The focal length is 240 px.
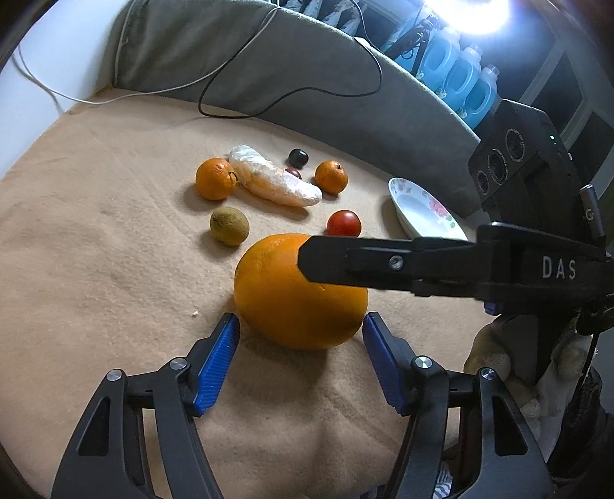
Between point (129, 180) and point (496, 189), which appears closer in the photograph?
point (496, 189)

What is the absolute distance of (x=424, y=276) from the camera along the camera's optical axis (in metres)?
0.067

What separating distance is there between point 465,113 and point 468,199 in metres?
0.327

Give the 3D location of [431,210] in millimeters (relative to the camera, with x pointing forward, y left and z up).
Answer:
(367, -226, 79)

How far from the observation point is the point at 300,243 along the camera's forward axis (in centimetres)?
11.8

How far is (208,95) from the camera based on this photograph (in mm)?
287

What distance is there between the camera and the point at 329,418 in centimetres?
11.8

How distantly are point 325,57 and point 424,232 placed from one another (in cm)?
30.5

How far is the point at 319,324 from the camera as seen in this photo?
0.344 ft

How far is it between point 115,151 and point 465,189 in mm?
634

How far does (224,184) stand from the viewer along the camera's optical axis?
7.07 inches

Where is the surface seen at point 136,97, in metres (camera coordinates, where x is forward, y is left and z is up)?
(0.233, 0.255, 0.243)

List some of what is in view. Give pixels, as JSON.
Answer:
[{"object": "tan blanket", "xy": [96, 250]}]

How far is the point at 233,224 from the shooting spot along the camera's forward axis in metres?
0.156

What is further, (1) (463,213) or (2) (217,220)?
(1) (463,213)

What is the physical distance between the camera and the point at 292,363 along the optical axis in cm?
13.3

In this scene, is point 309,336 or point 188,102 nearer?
point 309,336

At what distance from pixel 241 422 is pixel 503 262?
130 mm
